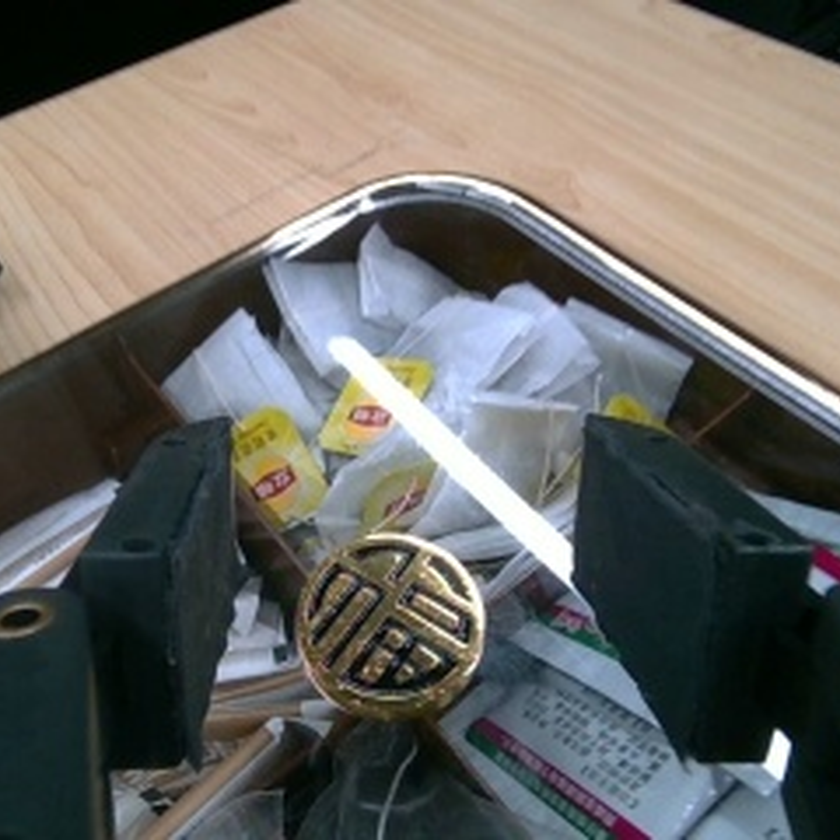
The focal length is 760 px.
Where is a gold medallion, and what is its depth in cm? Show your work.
Location: (390, 621)
Edge pixels: (392, 533), (392, 719)
Size in pixels = 719 - 533 = 186 px
Real size ~ 3.2 cm
Distance = focal length * real size / size in pixels = 760 * 3.2 / 186 = 13.1 cm
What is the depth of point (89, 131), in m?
0.394
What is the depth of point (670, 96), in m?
0.379
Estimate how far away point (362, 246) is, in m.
0.248
